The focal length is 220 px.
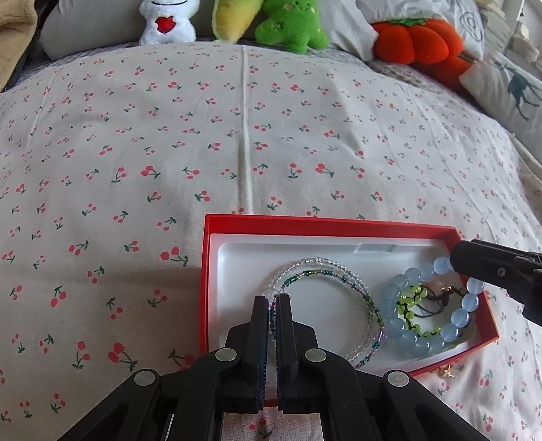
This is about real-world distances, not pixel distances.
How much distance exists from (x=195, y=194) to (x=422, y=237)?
0.576 ft

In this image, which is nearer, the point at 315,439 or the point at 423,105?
the point at 315,439

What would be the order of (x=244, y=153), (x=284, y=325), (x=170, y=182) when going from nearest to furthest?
(x=284, y=325), (x=170, y=182), (x=244, y=153)

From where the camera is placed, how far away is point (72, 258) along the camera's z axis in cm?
14.9

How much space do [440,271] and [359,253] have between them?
0.055m

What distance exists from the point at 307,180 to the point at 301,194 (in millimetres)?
17

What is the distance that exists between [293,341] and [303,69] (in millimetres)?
362

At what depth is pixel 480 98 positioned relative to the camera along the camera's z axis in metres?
0.509

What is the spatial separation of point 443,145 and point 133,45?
2.124 ft

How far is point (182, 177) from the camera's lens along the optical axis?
21.0 cm

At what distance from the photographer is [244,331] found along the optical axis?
3.65 inches

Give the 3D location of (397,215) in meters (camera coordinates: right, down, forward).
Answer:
(0.120, -0.006, 0.228)

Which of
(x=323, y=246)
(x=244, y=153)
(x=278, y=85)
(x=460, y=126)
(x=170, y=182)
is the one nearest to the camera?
(x=323, y=246)

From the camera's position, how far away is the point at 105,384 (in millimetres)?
104

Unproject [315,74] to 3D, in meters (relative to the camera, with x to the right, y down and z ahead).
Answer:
(0.063, -0.211, 0.330)

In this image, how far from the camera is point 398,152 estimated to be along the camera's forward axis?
302 mm

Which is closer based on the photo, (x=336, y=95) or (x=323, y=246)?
(x=323, y=246)

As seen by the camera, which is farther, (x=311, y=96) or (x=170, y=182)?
(x=311, y=96)

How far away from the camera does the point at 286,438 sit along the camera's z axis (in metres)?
0.107

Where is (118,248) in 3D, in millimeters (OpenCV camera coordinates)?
(-108, 19, 161)

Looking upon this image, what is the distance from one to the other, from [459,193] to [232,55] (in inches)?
14.46

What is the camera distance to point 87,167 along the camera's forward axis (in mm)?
202

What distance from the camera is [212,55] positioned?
313 millimetres
